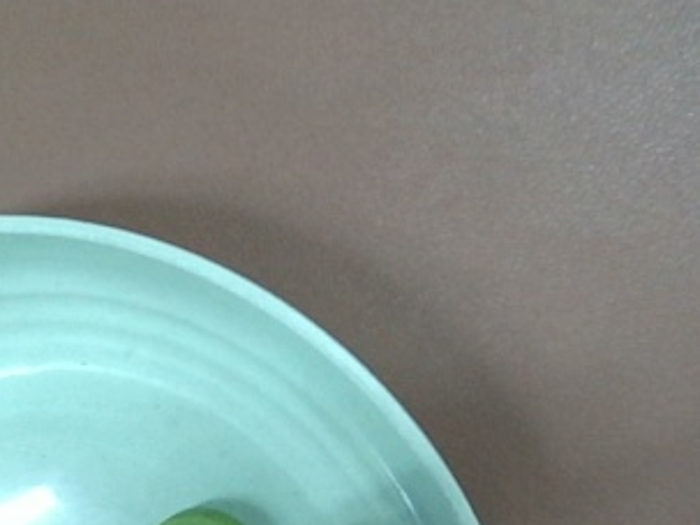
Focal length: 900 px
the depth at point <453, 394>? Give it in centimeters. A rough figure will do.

About 18 centimeters.

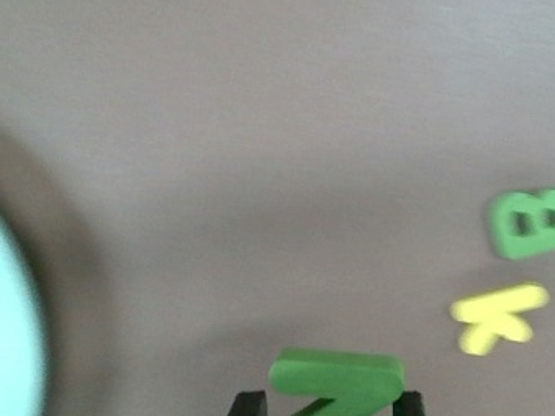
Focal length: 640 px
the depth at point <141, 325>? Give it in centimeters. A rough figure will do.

About 27 centimeters.

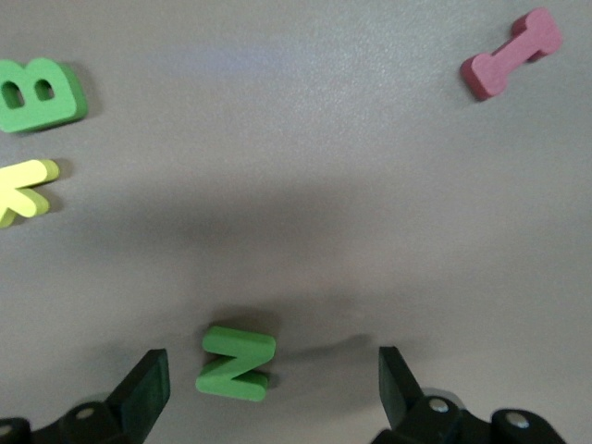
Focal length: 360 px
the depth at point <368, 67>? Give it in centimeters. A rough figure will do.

About 14 centimeters.

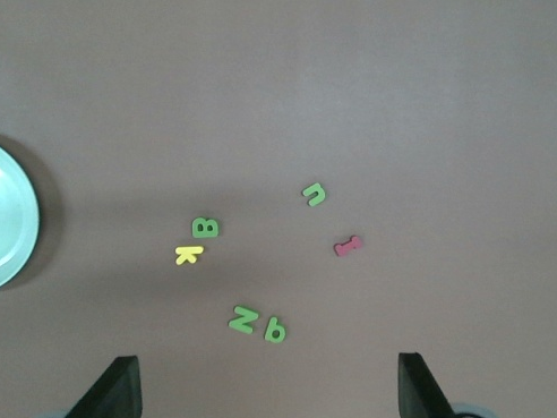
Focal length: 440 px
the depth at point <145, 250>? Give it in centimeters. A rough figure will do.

About 56 centimeters.

